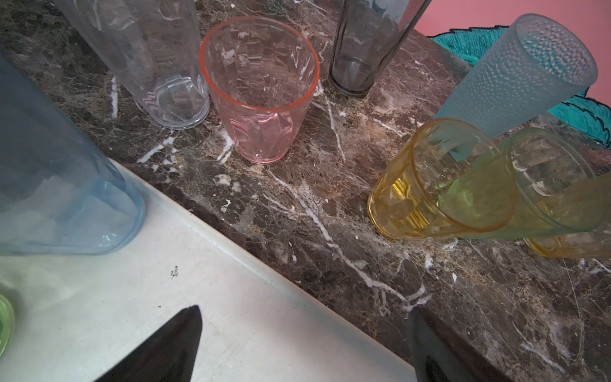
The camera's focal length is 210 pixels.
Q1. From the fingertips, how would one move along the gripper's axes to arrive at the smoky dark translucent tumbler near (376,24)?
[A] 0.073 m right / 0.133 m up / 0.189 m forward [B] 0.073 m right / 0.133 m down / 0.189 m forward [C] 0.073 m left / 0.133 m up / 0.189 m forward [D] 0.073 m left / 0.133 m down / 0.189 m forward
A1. A

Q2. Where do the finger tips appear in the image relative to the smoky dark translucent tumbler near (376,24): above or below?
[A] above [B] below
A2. B

